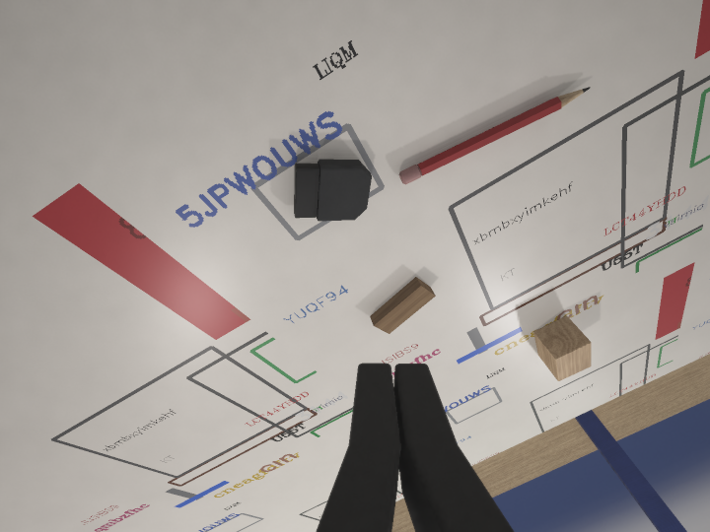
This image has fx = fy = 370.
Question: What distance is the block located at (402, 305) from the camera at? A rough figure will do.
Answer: 25cm.

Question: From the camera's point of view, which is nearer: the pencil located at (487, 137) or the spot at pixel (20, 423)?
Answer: The pencil located at (487, 137).

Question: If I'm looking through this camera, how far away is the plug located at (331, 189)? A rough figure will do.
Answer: 18cm.

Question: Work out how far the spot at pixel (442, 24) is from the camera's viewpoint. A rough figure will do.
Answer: 16cm.

